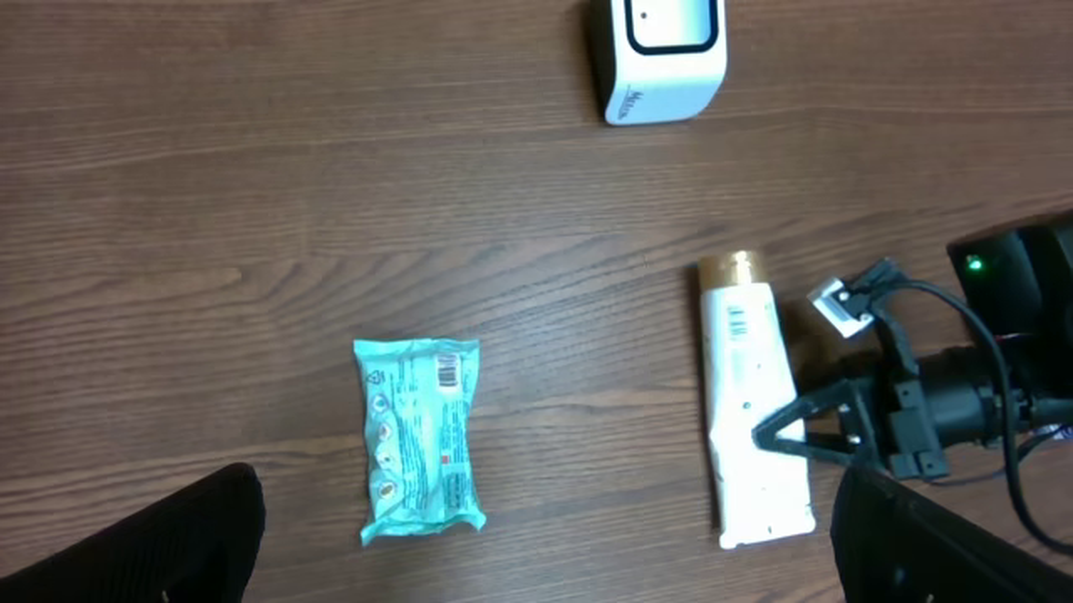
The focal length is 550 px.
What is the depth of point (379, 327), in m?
0.386
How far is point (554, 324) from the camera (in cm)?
40.9
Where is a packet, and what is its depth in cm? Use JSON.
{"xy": [419, 371], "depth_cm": 36.8}
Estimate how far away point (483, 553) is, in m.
0.370
